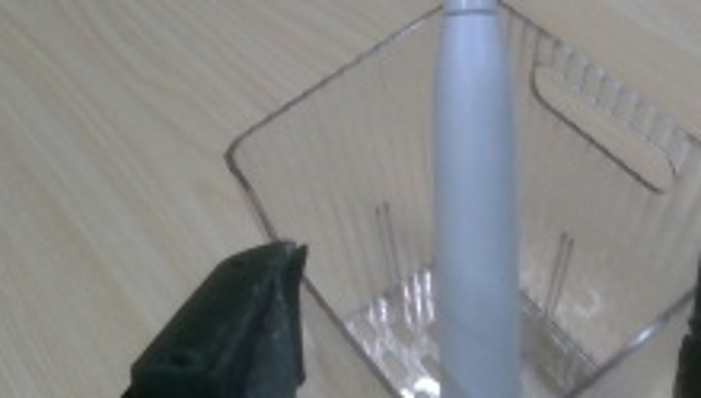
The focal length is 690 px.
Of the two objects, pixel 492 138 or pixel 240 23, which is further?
pixel 240 23

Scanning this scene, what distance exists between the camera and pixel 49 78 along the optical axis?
1.271 ft

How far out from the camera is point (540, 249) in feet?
0.795

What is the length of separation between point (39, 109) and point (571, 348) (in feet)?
0.939

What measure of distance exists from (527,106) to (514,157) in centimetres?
2.4

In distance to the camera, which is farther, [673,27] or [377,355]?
[673,27]

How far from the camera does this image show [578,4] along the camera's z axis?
1.257 feet

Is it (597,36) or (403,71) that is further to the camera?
(597,36)

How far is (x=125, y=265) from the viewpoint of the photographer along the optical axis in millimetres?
303

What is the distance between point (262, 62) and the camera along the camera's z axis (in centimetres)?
37.8

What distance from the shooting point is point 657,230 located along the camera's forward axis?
18.2 centimetres

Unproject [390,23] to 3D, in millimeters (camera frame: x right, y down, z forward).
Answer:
(23, -96, 388)

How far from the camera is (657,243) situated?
184 mm

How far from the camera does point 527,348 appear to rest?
254mm

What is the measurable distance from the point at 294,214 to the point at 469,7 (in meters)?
0.080

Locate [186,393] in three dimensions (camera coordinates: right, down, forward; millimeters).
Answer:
(-16, 19, 68)

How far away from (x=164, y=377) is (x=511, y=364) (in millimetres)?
145
